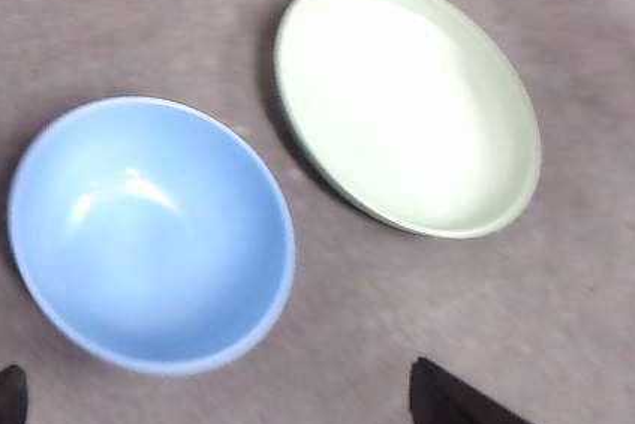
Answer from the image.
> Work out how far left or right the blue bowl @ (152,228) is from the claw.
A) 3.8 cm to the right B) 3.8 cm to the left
B) 3.8 cm to the left
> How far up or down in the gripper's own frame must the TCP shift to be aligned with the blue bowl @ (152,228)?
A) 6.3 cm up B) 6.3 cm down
B) 6.3 cm down
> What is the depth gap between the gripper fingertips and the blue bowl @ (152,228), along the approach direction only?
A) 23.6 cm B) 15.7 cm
A) 23.6 cm
